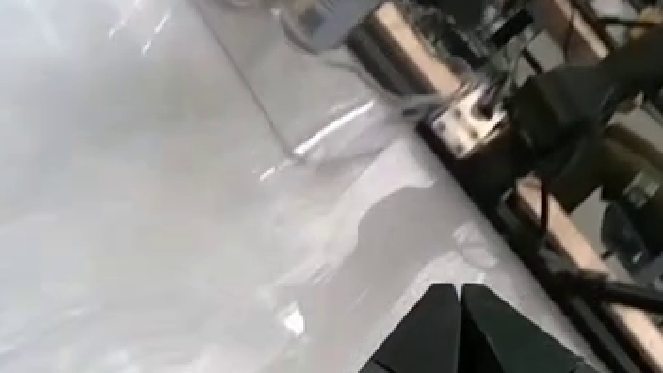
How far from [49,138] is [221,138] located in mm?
124

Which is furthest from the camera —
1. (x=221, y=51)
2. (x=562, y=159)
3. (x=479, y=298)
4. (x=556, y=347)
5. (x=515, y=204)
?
(x=515, y=204)

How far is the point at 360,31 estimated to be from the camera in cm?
69.4

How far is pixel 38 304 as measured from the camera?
331 mm

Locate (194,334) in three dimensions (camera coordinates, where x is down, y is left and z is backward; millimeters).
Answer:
(88, 80, -373)

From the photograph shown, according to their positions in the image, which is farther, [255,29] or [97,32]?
[255,29]

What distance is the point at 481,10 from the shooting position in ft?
1.155

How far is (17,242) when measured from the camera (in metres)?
0.342

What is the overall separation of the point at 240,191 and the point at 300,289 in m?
0.085

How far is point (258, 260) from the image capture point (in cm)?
43.3

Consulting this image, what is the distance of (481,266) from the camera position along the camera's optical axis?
0.597 m

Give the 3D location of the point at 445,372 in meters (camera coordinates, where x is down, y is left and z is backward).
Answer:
(0.022, -0.013, -0.069)

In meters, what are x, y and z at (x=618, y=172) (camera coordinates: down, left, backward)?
(-0.050, -0.987, -1.995)

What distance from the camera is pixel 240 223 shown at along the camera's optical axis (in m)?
0.441

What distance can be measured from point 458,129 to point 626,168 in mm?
1549

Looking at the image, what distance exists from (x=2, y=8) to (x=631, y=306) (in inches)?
24.14

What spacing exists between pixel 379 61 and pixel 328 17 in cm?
20.6

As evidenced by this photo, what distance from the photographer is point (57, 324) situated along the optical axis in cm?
33.0

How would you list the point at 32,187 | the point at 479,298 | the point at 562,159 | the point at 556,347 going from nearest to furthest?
1. the point at 556,347
2. the point at 479,298
3. the point at 32,187
4. the point at 562,159

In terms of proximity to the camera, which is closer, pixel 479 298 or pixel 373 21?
pixel 479 298

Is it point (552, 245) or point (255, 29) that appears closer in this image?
point (255, 29)

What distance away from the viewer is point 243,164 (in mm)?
477

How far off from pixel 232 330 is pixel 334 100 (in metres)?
0.279
